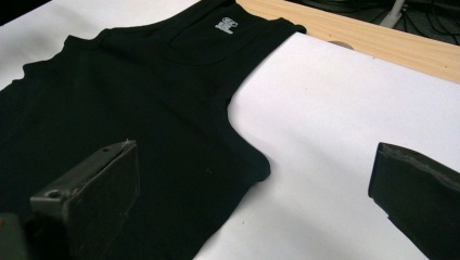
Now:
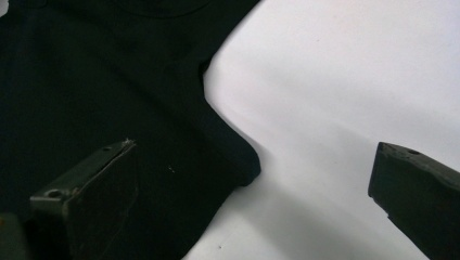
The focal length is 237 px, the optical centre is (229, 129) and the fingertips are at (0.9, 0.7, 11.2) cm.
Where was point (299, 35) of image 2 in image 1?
[294, 83]
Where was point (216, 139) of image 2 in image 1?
[239, 151]
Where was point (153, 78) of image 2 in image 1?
[190, 109]
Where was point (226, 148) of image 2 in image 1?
[247, 156]
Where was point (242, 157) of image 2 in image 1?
[258, 162]
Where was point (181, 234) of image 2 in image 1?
[216, 214]
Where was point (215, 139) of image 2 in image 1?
[239, 151]
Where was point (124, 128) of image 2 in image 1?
[169, 144]
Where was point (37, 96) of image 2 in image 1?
[96, 117]
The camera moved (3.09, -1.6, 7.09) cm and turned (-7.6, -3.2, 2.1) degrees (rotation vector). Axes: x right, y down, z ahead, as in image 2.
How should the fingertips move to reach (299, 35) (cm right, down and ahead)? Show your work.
Same point in image 1: (294, 83)
Lens distortion: small, but the shift is too small to rely on once the turn is undone
Depth ~ 18.8 cm
Right of the camera ~ 5.6 cm
Down from the camera ~ -7.6 cm
Offset = (right, down, depth) - fingertips = (5.6, -7.6, 18.8) - (0.9, 0.7, 11.2) = (4.7, -8.3, 7.6) cm
Between the fingers? no
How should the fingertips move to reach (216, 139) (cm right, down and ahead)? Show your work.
Same point in image 1: (239, 151)
Lens distortion: small
With the camera's turn undone = (239, 151) rotated by (7.6, 3.2, -2.1) degrees = (252, 119)
Shift in x = 252 - 216 = 36 px
Pixels from centre = 252 - 229 = 23 px
Depth = (focal length * move right - pixels from centre * move ahead) / shift = (237 * 3.09 - 23 * 7.09) / 36 = (732.33 - 163.07) / 36 = 569.26 / 36 = 15.8 cm
Right of the camera = (x - centre x) * depth / focal length = (216 - 229) * 15.8 / 237 = -0.9 cm
Down from the camera = (y - centre y) * depth / focal length = (139 - 129) * 15.8 / 237 = 0.7 cm
Offset = (right, down, depth) - fingertips = (-0.9, 0.7, 15.8) - (0.9, 0.7, 11.2) = (-1.8, 0.0, 4.6) cm
Between the fingers? no
